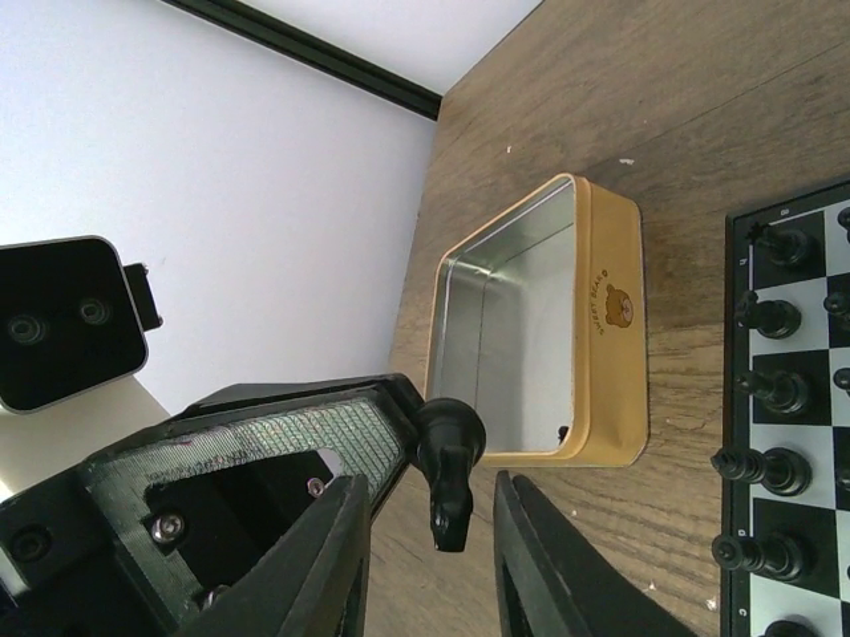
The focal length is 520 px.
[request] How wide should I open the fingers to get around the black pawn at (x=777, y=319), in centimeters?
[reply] 1.5 centimeters
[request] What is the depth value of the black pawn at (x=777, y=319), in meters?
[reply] 0.221 meters
